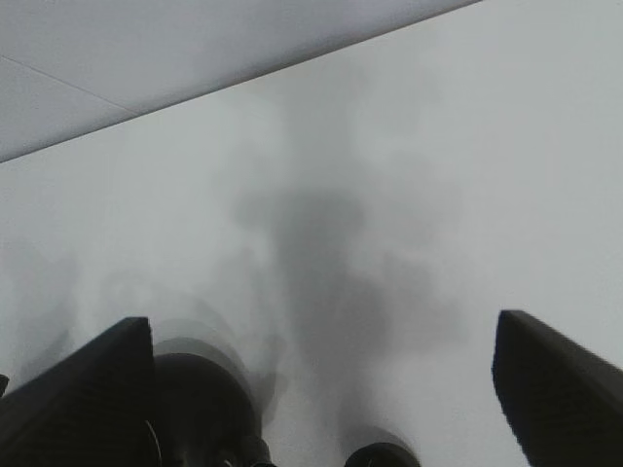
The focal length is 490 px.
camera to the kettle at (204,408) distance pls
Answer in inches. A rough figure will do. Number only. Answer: 13
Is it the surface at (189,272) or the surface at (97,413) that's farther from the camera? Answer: surface at (189,272)
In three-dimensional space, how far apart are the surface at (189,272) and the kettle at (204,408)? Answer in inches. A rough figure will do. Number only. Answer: 5
